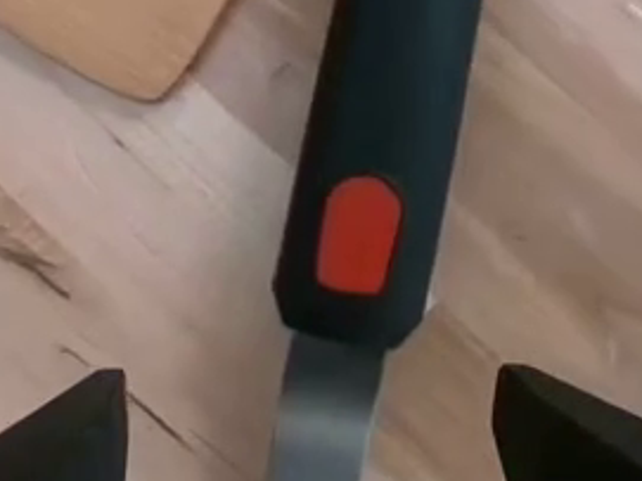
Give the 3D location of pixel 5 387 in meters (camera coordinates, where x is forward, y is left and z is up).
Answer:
(0.157, 0.067, -0.031)

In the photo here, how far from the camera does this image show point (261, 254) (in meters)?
0.152

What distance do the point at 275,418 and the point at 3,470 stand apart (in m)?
0.081

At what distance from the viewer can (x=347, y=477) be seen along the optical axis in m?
0.147

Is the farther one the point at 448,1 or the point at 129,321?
the point at 129,321

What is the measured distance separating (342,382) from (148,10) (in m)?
0.082

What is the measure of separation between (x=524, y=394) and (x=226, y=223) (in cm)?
7.4

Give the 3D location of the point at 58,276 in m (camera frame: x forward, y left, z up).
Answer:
(0.156, 0.055, -0.007)

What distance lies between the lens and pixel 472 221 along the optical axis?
0.488ft

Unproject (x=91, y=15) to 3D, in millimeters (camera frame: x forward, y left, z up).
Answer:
(152, 46, 45)

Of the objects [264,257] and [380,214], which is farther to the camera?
[264,257]

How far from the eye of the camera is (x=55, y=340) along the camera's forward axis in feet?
0.512

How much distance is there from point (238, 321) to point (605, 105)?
80mm

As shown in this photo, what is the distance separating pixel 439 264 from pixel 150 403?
0.064 meters

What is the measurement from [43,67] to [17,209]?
0.099ft

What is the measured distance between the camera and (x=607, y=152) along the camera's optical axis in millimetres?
146

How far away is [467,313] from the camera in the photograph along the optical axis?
149mm

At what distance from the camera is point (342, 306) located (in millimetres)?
131

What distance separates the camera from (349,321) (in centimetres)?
13.2

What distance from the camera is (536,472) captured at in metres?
0.095
